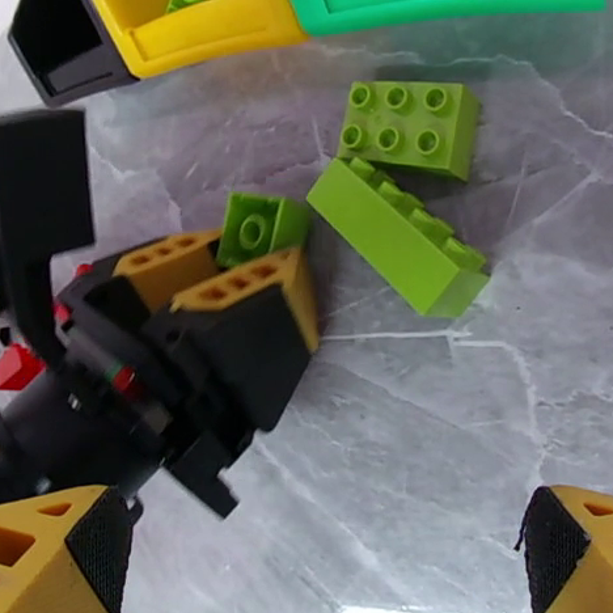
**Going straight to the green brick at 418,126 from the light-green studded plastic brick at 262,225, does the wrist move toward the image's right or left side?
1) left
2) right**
2

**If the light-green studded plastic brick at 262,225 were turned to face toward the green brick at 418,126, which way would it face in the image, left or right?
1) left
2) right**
2

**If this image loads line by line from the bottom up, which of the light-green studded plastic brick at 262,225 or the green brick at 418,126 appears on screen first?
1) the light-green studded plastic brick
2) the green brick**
1

